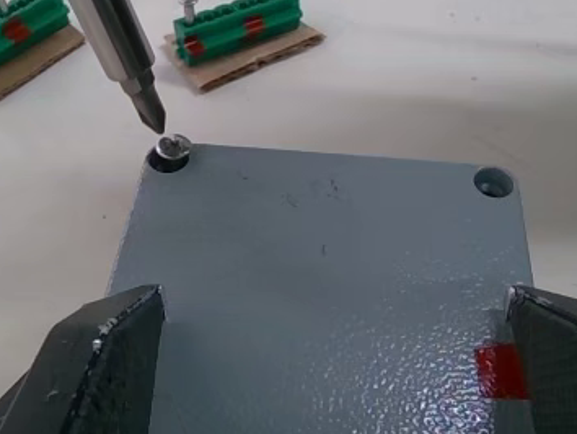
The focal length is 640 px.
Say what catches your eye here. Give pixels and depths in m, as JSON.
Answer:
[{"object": "screw", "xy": [173, 147], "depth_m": 0.115}, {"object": "lid", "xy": [323, 340], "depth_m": 0.094}]

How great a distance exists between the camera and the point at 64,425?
0.06 m

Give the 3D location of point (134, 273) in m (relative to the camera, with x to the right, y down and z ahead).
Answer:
(-0.024, 0.009, 0.101)

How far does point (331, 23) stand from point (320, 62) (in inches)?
0.92

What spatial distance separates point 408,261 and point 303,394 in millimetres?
29

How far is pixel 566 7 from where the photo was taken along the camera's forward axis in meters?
0.26

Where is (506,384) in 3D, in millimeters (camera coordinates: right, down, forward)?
(30, 23, 89)

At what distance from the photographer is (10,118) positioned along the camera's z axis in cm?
21.3

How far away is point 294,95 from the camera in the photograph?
220mm

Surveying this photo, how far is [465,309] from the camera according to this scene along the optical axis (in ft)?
0.32

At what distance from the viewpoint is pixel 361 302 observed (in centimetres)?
9.8

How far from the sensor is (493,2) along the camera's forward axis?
0.26 meters

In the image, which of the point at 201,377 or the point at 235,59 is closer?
the point at 201,377

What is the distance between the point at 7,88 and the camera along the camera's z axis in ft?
0.71

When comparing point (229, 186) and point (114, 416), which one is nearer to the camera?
point (114, 416)

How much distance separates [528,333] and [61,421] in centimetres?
6.2

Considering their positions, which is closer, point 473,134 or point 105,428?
point 105,428
